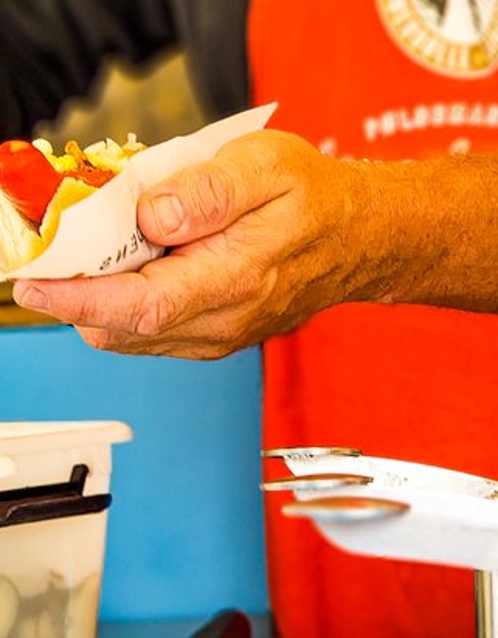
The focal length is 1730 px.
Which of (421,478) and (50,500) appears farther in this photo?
(50,500)

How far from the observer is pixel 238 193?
1146mm

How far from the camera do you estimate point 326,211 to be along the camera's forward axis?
121 cm

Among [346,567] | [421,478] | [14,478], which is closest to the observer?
[421,478]

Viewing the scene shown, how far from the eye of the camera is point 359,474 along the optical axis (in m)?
0.98

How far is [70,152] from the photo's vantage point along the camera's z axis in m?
1.16

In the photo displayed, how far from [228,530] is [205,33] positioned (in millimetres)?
586

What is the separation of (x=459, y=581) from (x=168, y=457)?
0.33 m

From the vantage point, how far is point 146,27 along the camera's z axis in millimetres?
2272

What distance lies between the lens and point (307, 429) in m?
1.82

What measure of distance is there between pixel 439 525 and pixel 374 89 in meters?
1.09

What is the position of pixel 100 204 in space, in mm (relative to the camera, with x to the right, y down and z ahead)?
(-93, -72, 1084)

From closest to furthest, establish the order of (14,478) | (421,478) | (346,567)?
(421,478), (14,478), (346,567)

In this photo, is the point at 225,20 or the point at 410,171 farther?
the point at 225,20

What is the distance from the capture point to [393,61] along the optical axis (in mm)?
1800

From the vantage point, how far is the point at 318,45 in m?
1.87

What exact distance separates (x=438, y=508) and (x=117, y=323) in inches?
16.5

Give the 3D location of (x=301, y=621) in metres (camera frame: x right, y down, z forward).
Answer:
(0.05, 0.30, 1.73)

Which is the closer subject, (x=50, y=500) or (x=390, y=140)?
(x=50, y=500)

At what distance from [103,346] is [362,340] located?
0.62m

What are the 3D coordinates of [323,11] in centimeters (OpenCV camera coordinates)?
(8, -33, 187)

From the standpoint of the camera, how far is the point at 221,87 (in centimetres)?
204

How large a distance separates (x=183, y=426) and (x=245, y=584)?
0.18 meters
